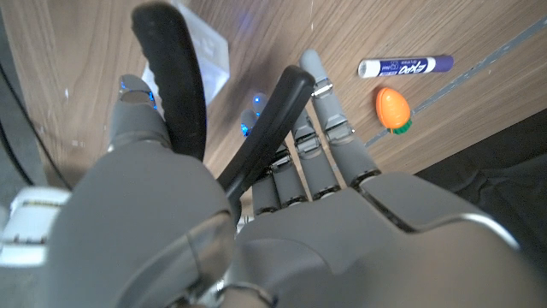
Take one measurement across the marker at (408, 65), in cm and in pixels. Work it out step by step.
Real span ≈ 11.9 cm
Opposite edges: (357, 69), (453, 62)
Apparent span = √((453 - 357)² + (69 - 62)²) = 96 px
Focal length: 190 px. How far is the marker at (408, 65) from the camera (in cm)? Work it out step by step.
Distance from the camera = focal length · real span / apparent span = 190 · 11.9 / 96 = 23.6 cm
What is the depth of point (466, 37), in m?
0.23
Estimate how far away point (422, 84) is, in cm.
27.6
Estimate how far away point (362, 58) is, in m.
0.23
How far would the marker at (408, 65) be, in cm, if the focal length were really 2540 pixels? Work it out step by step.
Distance from the camera = focal length · real span / apparent span = 2540 · 11.9 / 96 = 314.9 cm
